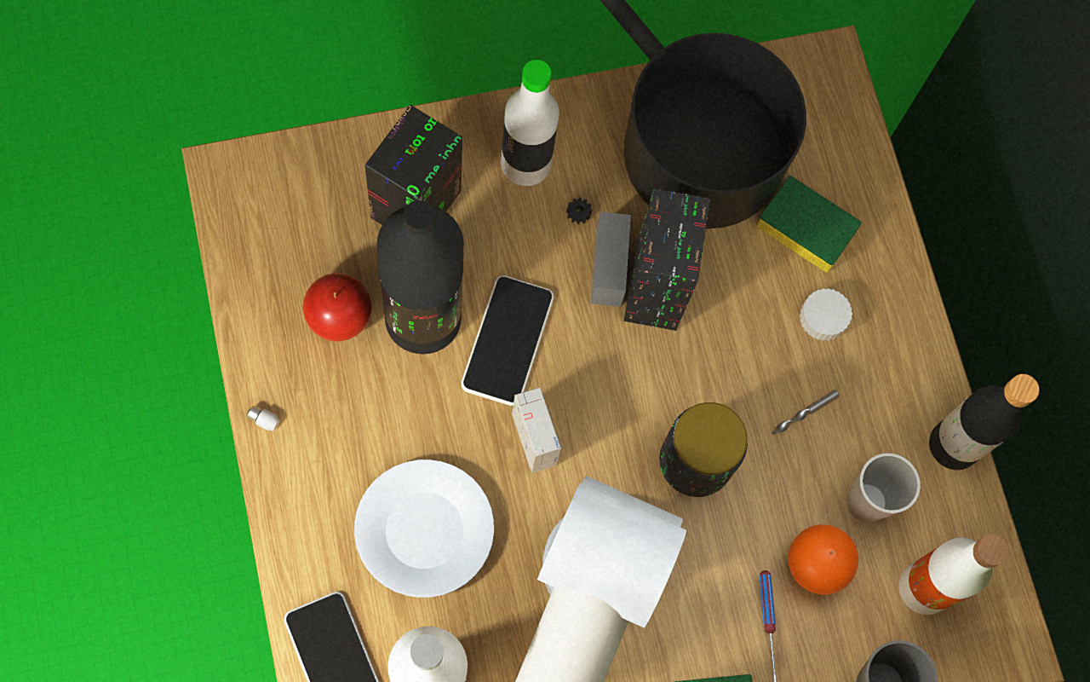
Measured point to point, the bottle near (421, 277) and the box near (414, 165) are eighteen centimetres apart.
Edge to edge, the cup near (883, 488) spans nine centimetres.
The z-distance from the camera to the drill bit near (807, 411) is one hundred eighty-three centimetres.
